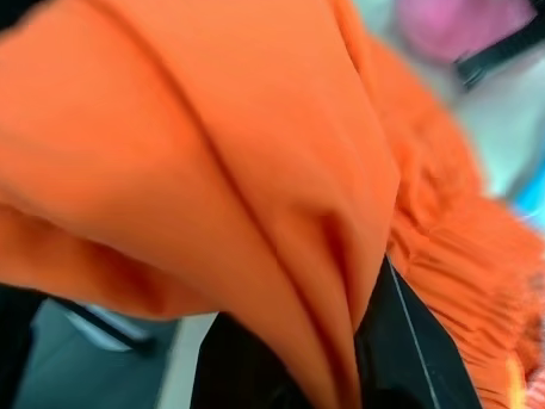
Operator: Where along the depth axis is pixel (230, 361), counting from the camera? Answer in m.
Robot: 0.061
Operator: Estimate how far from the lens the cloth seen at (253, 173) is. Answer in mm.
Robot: 58
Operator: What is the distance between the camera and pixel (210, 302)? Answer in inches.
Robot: 2.5
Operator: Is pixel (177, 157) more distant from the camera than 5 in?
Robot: Nope
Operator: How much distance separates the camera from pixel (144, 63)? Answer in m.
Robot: 0.060
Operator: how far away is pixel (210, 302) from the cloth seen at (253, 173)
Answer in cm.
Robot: 1.9
